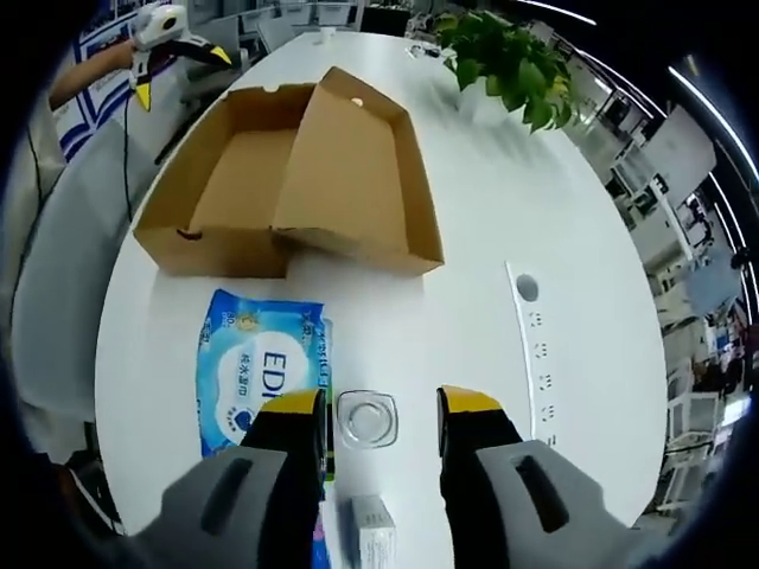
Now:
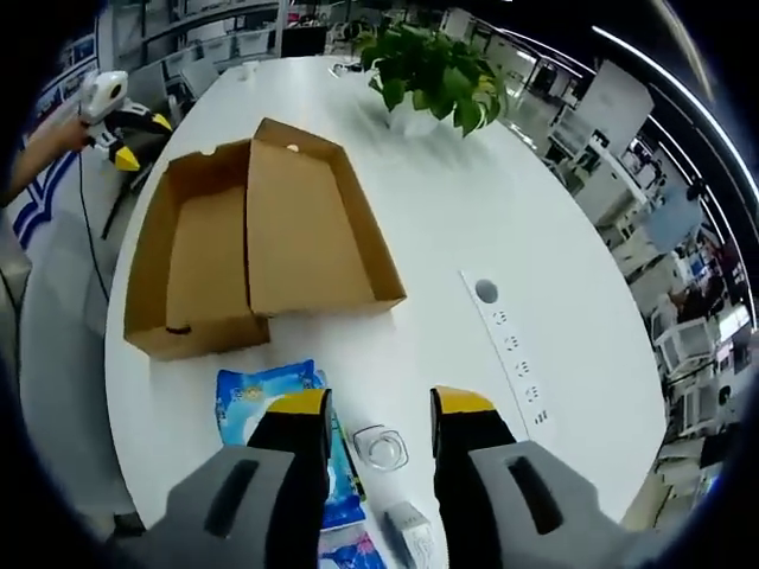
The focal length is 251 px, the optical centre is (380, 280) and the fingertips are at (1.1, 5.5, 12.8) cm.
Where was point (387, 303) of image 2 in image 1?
[420, 262]
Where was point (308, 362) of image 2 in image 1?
[317, 305]
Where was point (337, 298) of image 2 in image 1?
[368, 234]
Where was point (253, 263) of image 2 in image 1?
[287, 183]
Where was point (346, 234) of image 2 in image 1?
[395, 190]
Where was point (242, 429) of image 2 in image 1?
[221, 358]
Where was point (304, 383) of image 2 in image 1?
[305, 326]
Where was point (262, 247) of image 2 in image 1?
[301, 172]
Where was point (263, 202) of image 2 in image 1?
[314, 136]
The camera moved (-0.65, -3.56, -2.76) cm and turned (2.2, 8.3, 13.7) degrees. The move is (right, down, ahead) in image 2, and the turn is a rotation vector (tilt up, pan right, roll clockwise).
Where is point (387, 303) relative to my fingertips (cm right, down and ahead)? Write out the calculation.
In image 1: (420, 262)
Lens distortion: small
Corrected for the turn = (420, 262) rotated by (-2.2, -8.3, -13.7) degrees = (379, 267)
Parallax in y = 267 - 303 = -36 px
Pixels from centre = 267 - 280 = -13 px
Depth = (focal length · move down - pixels from centre · move ahead) / parallax = (251 · (-3.56) - (-13) · (-2.76)) / (-36) = (-893.56 - 35.88) / (-36) = -929.44 / (-36) = 25.8 cm
Right of the camera = (x - centre x) · depth / focal length = (387 - 380) · 25.8 / 251 = 0.7 cm
Down from the camera = (y - centre y) · depth / focal length = (303 - 280) · 25.8 / 251 = 2.4 cm
Offset = (right, down, depth) - fingertips = (0.7, 2.4, 25.8) - (1.1, 5.5, 12.8) = (-0.4, -3.1, 13.0) cm
Is that point where the fingertips would close? no
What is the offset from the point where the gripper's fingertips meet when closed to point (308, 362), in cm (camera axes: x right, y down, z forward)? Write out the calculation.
In image 1: (317, 305)
Lens distortion: too large to triangulate
Estimated depth ≈ 22.5 cm
Right of the camera ≈ -6.9 cm
Down from the camera ≈ 7.9 cm
Offset = (right, down, depth) - fingertips = (-6.9, 7.9, 22.5) - (1.1, 5.5, 12.8) = (-8.0, 2.4, 9.7) cm
Is that point where the fingertips would close? no
